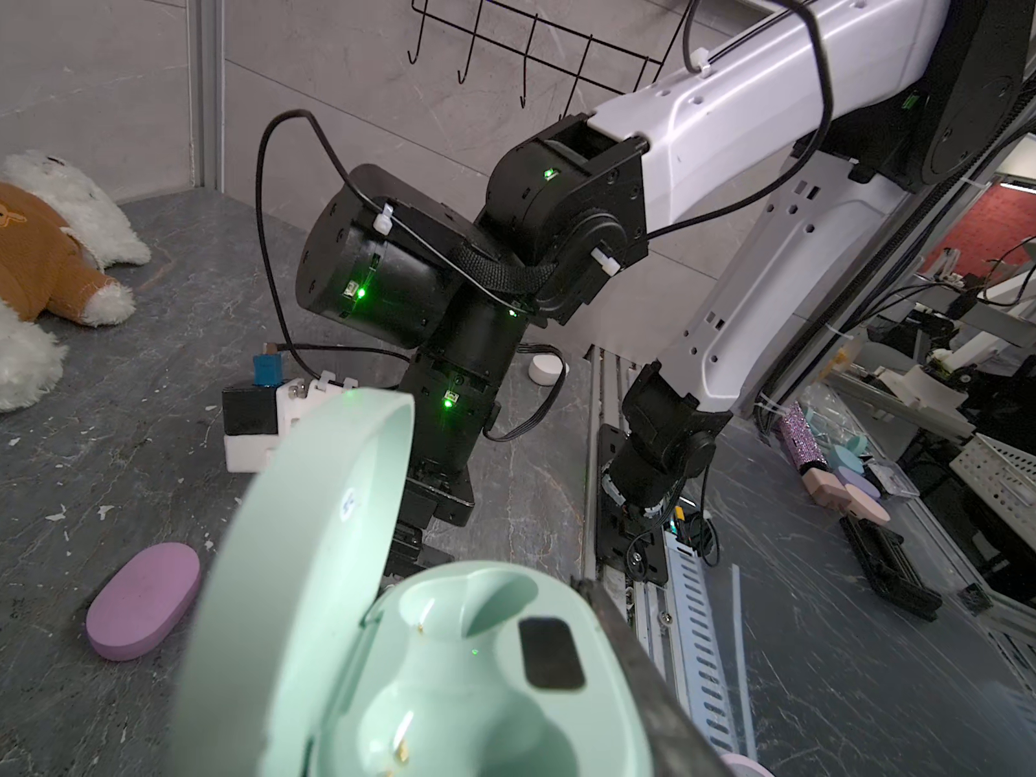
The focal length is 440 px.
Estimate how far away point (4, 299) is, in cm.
34.4
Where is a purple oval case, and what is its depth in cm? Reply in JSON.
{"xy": [144, 600], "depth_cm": 24.9}
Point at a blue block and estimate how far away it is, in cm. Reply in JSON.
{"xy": [269, 368], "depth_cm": 26.0}
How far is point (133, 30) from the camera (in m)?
0.571
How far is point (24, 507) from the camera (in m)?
0.287
